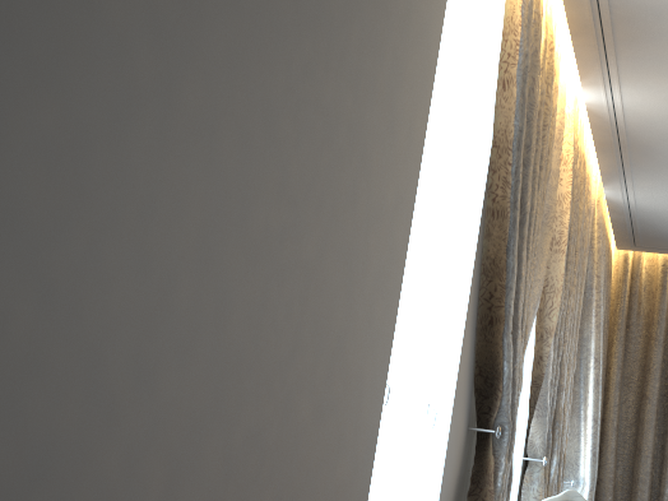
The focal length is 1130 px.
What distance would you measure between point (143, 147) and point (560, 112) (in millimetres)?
5814

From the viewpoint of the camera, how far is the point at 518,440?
28.3 feet

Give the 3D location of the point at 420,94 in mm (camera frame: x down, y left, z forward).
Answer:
(-649, -363, 4762)

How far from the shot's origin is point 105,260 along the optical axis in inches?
98.0

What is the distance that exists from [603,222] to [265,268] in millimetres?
8065

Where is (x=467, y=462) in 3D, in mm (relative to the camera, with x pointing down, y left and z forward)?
(1231, -772, 6487)

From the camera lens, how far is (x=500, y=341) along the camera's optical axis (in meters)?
6.28

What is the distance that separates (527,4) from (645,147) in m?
3.09

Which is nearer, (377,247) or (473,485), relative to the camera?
(377,247)

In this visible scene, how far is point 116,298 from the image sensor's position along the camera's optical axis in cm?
255

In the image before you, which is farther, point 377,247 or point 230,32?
point 377,247

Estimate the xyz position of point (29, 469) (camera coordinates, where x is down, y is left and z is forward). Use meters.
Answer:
(0.43, 0.60, 2.29)

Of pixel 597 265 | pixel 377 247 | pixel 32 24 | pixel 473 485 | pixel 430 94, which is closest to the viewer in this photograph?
pixel 32 24

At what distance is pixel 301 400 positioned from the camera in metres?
3.73

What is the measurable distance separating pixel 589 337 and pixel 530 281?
4.02 meters

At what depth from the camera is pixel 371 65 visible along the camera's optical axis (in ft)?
13.5

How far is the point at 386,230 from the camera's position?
14.7 ft

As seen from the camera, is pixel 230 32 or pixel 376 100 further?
pixel 376 100

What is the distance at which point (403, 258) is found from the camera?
4.75 meters

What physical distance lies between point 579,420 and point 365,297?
6982 millimetres

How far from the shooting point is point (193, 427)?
2.97 m

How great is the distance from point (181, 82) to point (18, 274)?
75 centimetres

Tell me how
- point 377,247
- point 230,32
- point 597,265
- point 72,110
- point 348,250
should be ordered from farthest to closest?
point 597,265 > point 377,247 > point 348,250 > point 230,32 > point 72,110
